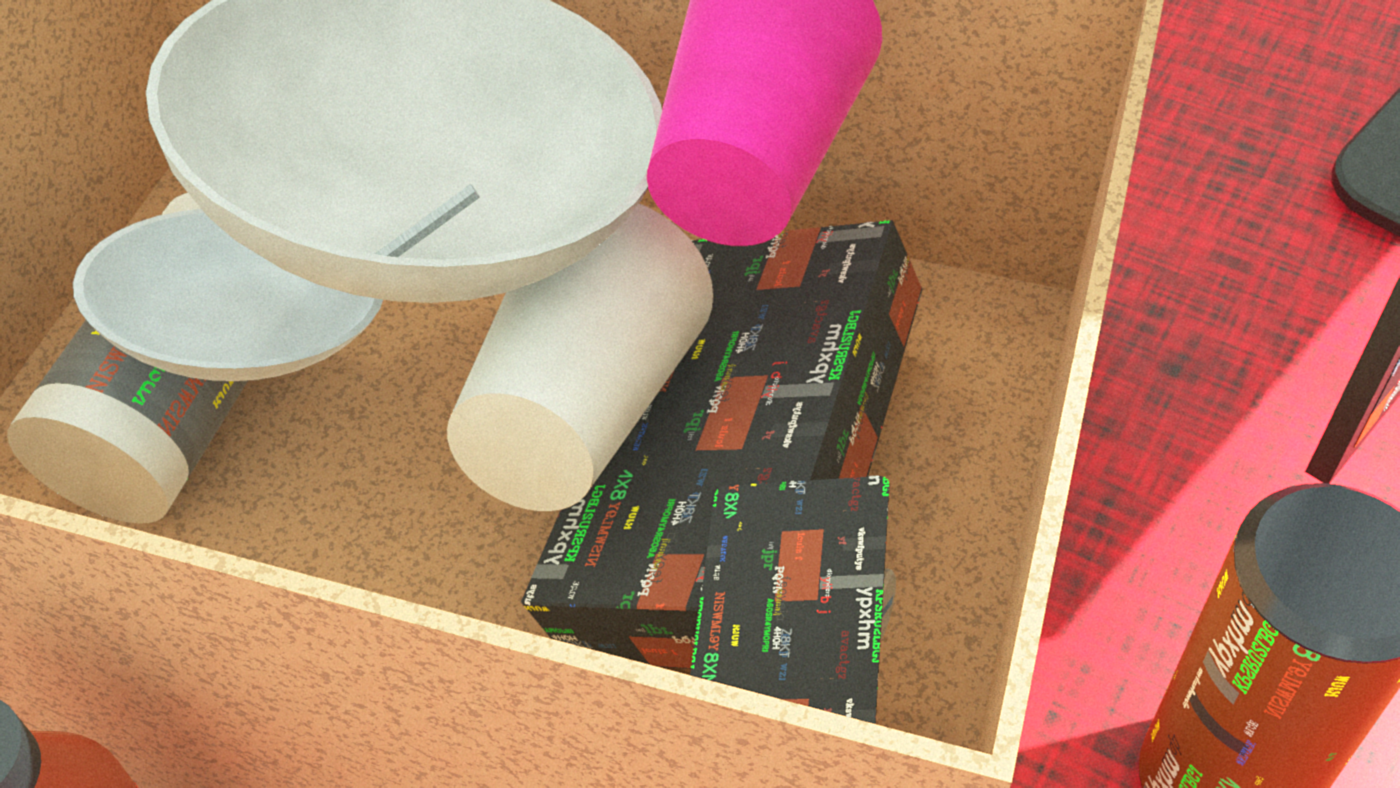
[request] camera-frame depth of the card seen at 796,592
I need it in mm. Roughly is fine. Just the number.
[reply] 445
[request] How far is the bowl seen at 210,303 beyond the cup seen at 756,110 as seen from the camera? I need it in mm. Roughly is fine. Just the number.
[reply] 95
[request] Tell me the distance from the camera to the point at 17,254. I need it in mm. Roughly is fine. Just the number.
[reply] 596
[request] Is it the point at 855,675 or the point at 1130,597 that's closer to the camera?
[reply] point at 855,675
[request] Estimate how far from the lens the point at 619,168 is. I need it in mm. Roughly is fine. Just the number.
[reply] 515
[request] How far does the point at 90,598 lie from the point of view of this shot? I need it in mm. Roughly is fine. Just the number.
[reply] 392
